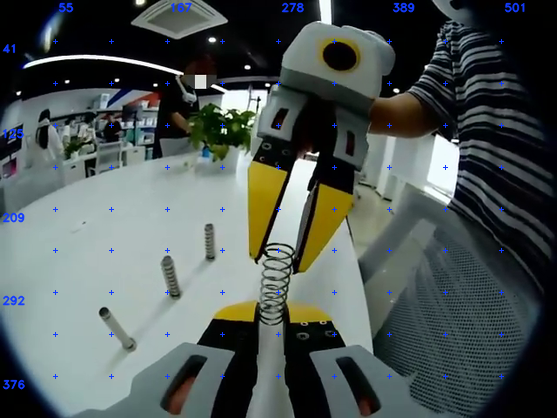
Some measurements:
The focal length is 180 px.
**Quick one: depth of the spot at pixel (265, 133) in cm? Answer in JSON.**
{"estimate_cm": 10.6}

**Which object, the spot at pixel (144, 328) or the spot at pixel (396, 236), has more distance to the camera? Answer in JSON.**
{"estimate": "spot at pixel (396, 236)"}

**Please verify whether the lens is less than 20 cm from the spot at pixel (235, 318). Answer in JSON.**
{"estimate": true}

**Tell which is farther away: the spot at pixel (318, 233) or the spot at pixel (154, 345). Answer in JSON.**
{"estimate": "spot at pixel (154, 345)"}

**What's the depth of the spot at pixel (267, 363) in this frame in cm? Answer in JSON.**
{"estimate_cm": 13.2}

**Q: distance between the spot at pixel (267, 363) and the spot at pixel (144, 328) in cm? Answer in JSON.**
{"estimate_cm": 13.3}

